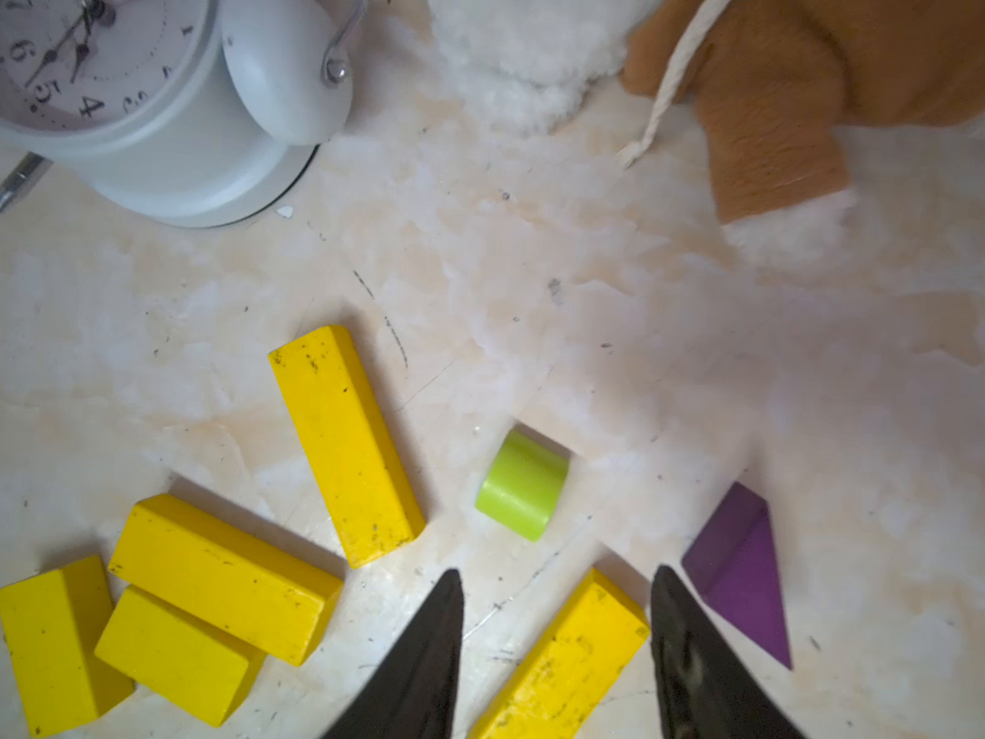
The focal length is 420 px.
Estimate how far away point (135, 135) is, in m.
0.142
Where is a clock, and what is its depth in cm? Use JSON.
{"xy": [186, 101], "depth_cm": 14.3}
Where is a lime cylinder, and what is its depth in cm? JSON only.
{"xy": [527, 475], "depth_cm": 17.0}
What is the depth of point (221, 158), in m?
0.165
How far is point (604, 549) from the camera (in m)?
0.183
